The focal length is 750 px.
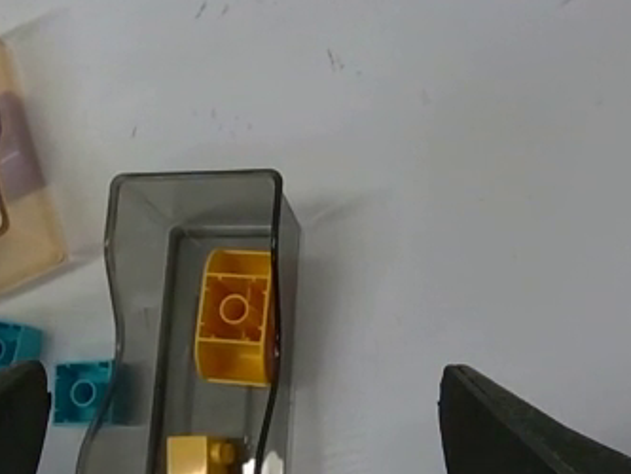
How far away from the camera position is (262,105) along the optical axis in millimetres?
406

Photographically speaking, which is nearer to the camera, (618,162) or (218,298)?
(218,298)

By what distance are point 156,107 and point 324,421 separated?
0.198 m

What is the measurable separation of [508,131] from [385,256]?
87mm

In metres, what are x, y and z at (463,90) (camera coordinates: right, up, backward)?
(0.074, 0.074, -0.388)

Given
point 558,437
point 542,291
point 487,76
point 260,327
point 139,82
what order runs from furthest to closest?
point 139,82 → point 487,76 → point 542,291 → point 260,327 → point 558,437

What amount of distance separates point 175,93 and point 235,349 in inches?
6.51

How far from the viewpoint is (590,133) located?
1.213 ft

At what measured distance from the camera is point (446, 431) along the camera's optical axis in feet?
0.476

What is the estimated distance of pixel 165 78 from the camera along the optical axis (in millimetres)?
422

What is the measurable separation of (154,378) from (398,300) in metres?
0.129

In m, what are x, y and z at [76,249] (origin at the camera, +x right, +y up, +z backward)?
(-0.131, -0.007, -0.401)

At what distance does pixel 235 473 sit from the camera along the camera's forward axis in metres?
0.339

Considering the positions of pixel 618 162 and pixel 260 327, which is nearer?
pixel 260 327

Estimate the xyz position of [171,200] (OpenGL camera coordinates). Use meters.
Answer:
(-0.070, 0.018, -0.356)

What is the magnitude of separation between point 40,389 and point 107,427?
0.191 meters

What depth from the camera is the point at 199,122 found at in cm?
41.0

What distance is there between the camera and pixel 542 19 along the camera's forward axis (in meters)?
0.392

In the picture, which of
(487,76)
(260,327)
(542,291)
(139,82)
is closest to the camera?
(260,327)

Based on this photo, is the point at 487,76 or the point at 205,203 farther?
the point at 487,76

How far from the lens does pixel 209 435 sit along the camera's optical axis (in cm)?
35.7

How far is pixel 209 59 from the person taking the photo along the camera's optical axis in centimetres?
42.0

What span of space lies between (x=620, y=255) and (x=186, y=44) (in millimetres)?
255
